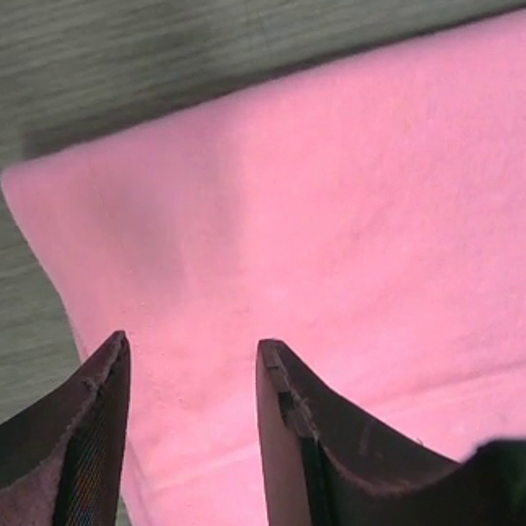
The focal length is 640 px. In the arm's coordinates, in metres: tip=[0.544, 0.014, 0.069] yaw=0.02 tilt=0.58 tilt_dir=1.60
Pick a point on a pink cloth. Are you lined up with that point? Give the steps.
Pink cloth: at (476, 217)
Going straight down, the gripper lands at: (198, 284)
Offset right in the image ≈ 0.081 m
Offset up in the image ≈ 0.021 m
Image right, in the arm's axes = (cos(yaw), sin(yaw)) = (cos(0.02), sin(0.02)) = (1.000, 0.020)
Image up, in the arm's axes = (-sin(yaw), cos(yaw)) = (-0.020, 1.000)
Move = offset right × image right + offset up × image up = 0.081 × (1.000, 0.020) + 0.021 × (-0.020, 1.000) = (0.081, 0.023) m
Target = tip + move = (0.544, 0.014) + (0.081, 0.023) = (0.625, 0.037) m
Length of the move = √(0.081² + 0.023²) = 0.084 m
Lined up (within 0.02 m)? 0.084 ≥ 0.02, so no
